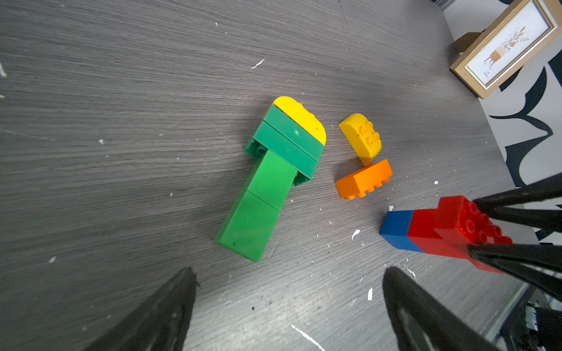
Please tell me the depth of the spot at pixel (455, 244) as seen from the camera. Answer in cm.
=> It's roughly 17.5 centimetres from the lens.
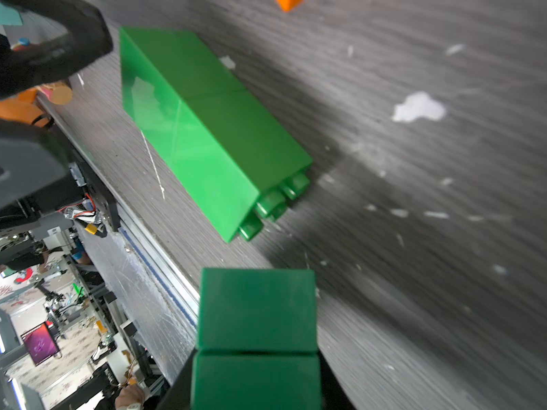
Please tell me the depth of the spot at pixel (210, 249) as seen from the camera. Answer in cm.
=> It's roughly 16.9 centimetres from the lens.
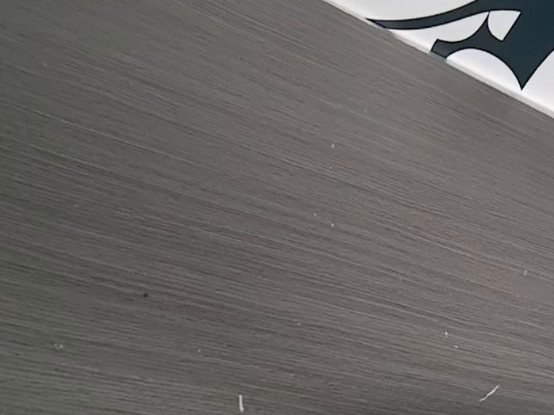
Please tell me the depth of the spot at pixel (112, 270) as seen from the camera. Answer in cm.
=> It's roughly 37.6 centimetres from the lens.
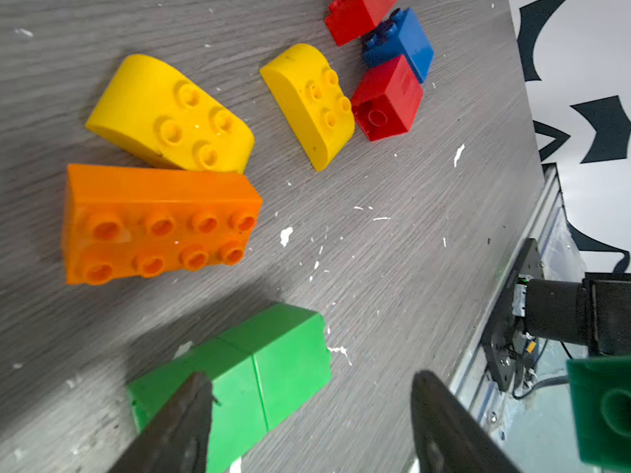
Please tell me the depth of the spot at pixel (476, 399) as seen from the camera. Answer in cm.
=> It's roughly 34.6 centimetres from the lens.
